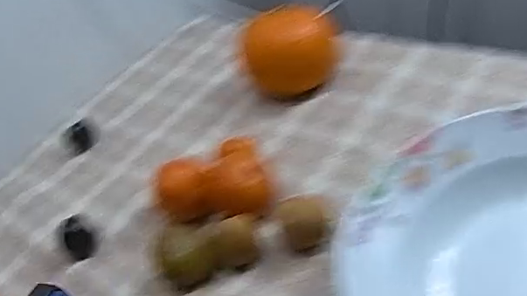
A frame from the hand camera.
> Toward the orange at pixel 287,53: must the white floral plate at pixel 502,207 shift left or right in the frame?
Left.
> To land on the orange at pixel 287,53, should the white floral plate at pixel 502,207 move up or down on screen?
Up.
> Is the orange at pixel 287,53 thinner than 14 centimeters in width?
Yep.
